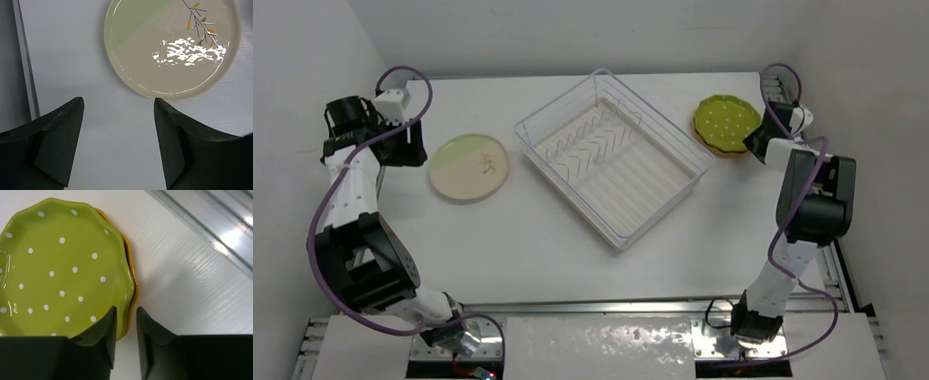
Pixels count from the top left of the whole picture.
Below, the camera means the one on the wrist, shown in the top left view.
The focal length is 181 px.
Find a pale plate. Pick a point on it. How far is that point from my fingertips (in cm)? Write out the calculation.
Where the fingertips would meet: pixel (117, 101), depth ≈ 14.9 cm
Pale plate: pixel (172, 33), depth ≈ 28.0 cm
Ahead = object depth - fingertip depth = 28.0 - 14.9 = 13.1 cm
Right of the fingertips ≈ 8.0 cm
Down from the fingertips ≈ -9.2 cm
Total distance = √(ahead² + right² + down²) = √(13.1² + 8.0² + (-9.2)²) = 17.9 cm
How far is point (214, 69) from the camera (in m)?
0.29
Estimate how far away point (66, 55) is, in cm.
30.0
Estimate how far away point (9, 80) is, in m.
0.31
